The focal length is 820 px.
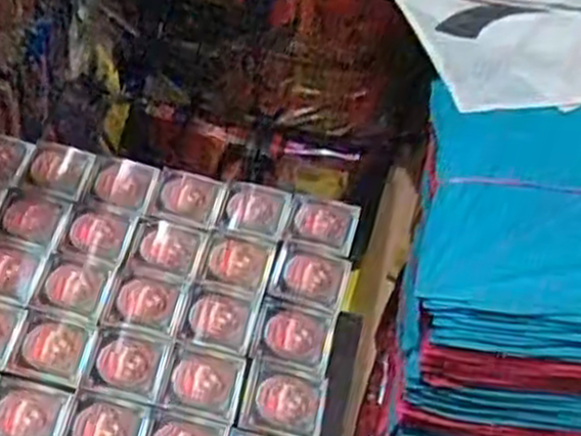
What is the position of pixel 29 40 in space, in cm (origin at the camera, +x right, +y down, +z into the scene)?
(-36.2, -24.5, 112.2)

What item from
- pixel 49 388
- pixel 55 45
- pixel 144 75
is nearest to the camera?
pixel 49 388

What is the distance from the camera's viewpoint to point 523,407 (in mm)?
856

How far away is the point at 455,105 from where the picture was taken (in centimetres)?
98.1

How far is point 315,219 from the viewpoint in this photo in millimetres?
737

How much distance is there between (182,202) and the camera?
2.382 ft

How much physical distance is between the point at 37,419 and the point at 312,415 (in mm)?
205

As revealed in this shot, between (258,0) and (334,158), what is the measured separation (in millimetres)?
335

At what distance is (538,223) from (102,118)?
820 millimetres

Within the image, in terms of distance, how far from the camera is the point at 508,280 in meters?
0.82

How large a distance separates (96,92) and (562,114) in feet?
2.40

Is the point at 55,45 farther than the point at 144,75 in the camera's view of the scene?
No

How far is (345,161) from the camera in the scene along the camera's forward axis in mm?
1502

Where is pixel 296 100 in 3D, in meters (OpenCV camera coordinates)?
(0.000, -0.188, 1.411)

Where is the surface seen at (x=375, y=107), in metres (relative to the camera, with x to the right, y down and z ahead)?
(0.130, -0.175, 1.438)

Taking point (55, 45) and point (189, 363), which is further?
point (55, 45)

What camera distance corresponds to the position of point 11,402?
571 mm

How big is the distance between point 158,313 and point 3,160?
0.707 ft

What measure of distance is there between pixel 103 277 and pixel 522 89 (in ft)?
1.80

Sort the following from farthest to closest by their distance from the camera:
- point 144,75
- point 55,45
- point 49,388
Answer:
point 144,75 → point 55,45 → point 49,388

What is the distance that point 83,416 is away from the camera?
22.63 inches

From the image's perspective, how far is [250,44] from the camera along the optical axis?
1.33 m
